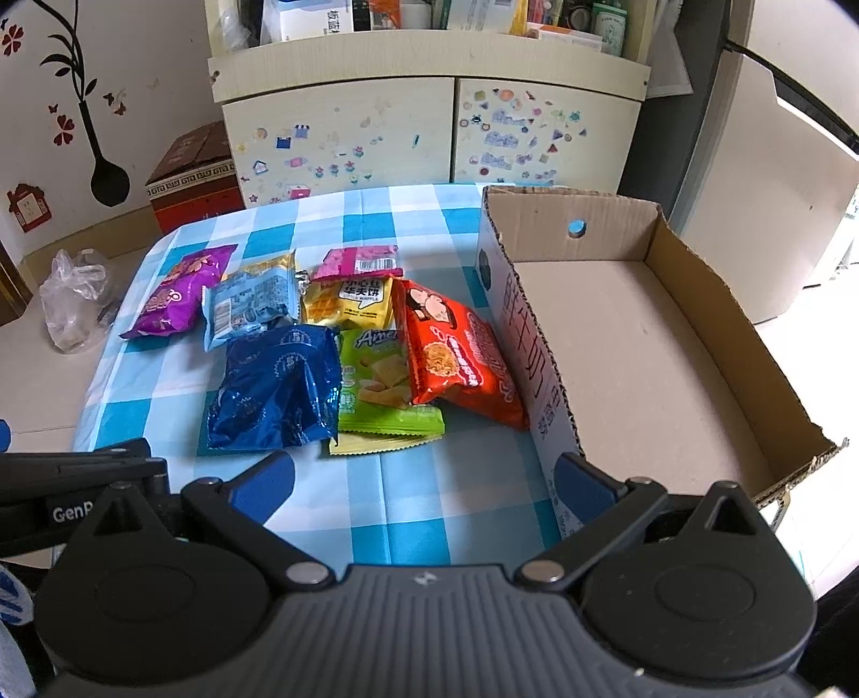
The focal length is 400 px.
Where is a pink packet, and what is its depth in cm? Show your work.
Pixel: (374, 260)
Edges: (320, 265), (396, 260)
Apparent size = √((396 − 320)² + (265 − 260)²) = 76 px
Actual size ≈ 6.2 cm
Depth = focal length × actual size / apparent size = 400 × 6.2 / 76 = 32.6 cm
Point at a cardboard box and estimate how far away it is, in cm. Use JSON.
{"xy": [639, 366], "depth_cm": 27.9}
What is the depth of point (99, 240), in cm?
81.6
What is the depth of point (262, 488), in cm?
10.0
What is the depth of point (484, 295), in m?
0.34
